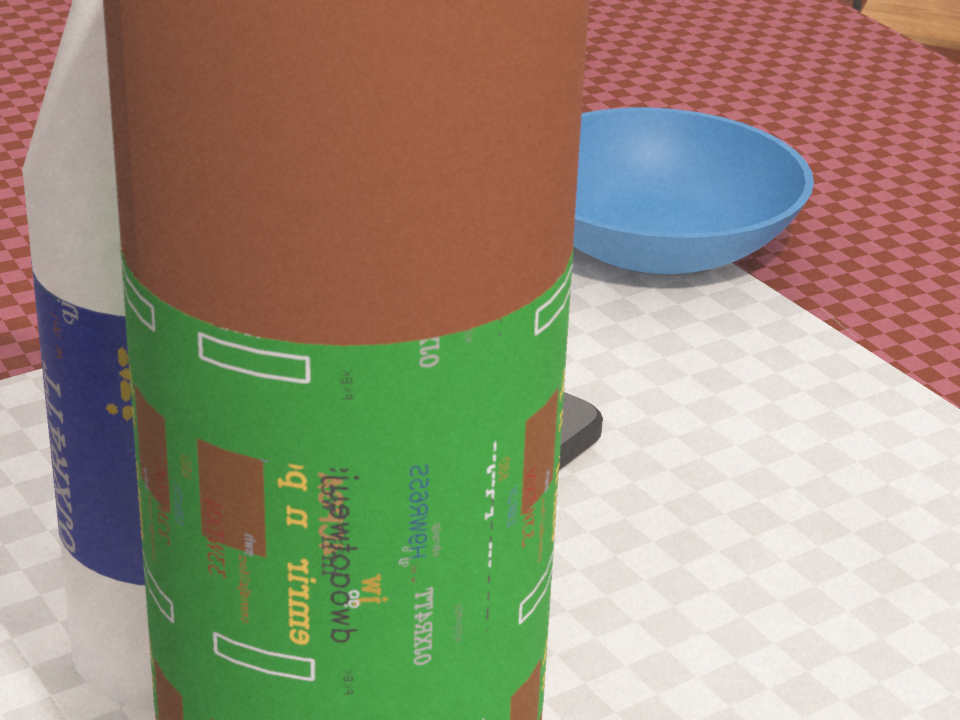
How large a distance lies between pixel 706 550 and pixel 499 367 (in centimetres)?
21.2

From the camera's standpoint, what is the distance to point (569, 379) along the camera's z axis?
2.045 ft

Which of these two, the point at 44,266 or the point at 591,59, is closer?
the point at 44,266

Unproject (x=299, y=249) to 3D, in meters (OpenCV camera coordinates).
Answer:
(-0.031, -0.019, 0.325)

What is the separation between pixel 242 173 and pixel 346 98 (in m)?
0.024

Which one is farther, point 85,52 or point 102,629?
point 102,629

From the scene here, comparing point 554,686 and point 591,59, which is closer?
point 554,686

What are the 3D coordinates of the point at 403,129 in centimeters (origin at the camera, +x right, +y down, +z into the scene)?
(-1.3, -3.8, 31.5)

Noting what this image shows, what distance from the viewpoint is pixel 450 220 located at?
1.075 feet

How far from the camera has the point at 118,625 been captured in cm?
46.9

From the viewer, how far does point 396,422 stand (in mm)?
345

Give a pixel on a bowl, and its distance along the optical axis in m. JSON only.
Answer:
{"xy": [681, 189], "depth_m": 0.733}

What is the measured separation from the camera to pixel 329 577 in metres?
0.361

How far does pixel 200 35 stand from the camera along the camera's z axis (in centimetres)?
31.1

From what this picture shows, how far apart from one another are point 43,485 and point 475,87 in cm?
28.9

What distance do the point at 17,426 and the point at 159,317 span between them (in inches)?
10.08

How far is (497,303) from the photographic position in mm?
343

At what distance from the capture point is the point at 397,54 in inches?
12.13
